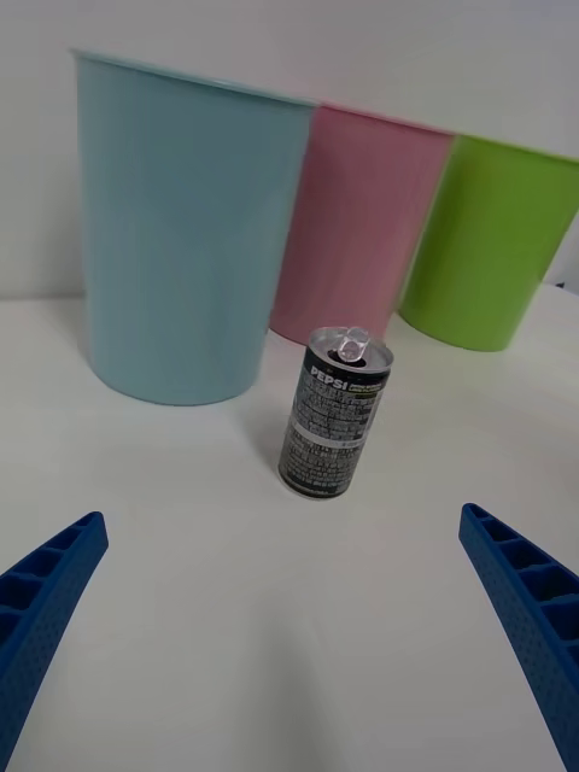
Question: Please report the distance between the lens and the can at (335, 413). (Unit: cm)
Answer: 28.0 cm

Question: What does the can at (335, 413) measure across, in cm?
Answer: 5.0 cm

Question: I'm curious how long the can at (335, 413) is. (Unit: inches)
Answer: 4.5 in

